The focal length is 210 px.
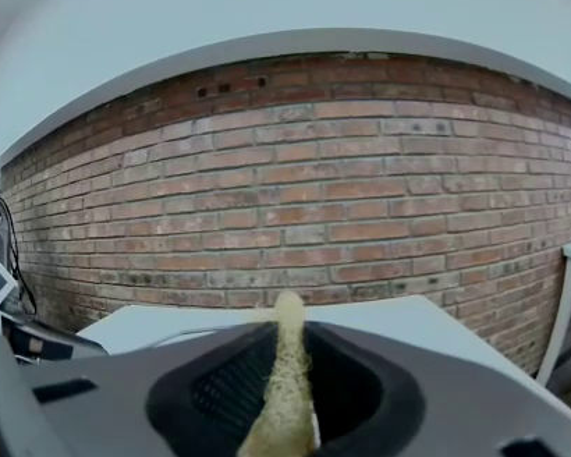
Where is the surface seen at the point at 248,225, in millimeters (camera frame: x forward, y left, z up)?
(586, 104, 9)

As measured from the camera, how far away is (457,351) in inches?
9.54

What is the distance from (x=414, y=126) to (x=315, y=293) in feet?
1.863

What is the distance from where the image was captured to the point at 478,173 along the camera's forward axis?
507 millimetres

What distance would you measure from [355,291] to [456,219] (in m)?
0.376

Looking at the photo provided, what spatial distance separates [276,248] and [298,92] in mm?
454

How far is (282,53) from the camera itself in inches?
18.89

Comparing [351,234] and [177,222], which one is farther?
[177,222]

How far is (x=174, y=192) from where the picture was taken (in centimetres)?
59.9

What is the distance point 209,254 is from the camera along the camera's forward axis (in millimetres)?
604

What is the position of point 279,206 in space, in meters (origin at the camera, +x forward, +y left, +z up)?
(0.573, 0.017, 0.059)

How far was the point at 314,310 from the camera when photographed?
470 mm

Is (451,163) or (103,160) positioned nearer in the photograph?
(451,163)

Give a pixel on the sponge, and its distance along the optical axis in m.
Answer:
(283,393), 0.094 m

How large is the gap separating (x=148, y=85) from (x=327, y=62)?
24.20 inches

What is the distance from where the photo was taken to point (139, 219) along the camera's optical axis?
0.619 meters

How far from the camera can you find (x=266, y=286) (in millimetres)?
597

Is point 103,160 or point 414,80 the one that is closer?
point 414,80
